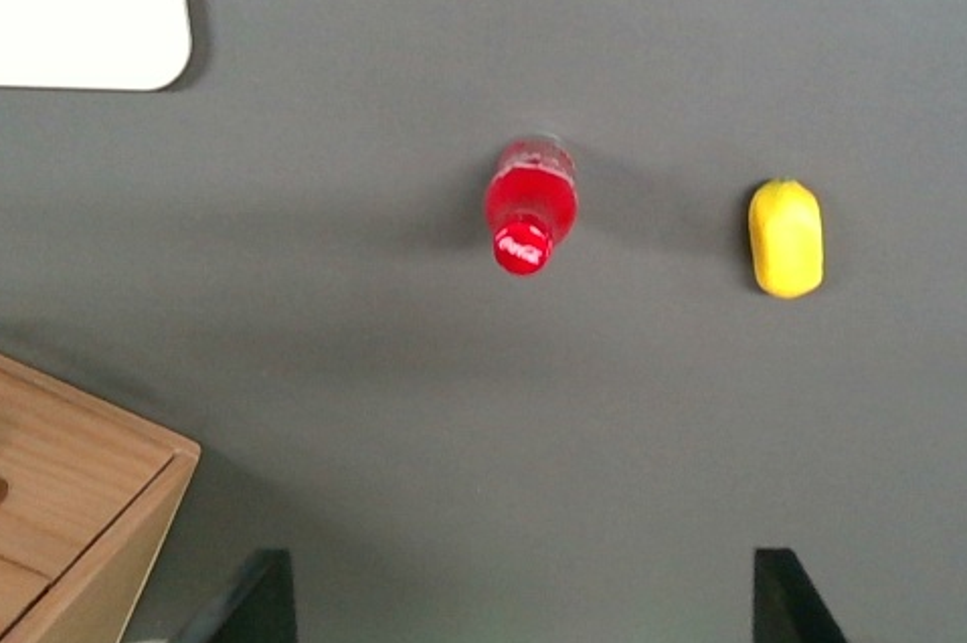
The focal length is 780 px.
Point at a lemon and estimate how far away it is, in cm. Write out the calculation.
Position in the image: (785, 237)
Edge pixels: (785, 180), (785, 298)
Apparent size = 298 − 180 = 118 px
Real size ≈ 7.8 cm
Distance = focal length × real size ÷ apparent size = 780 × 7.8 ÷ 118 = 51.6 cm
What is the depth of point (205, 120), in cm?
52.4
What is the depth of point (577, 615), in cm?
67.4
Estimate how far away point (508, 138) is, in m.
0.528
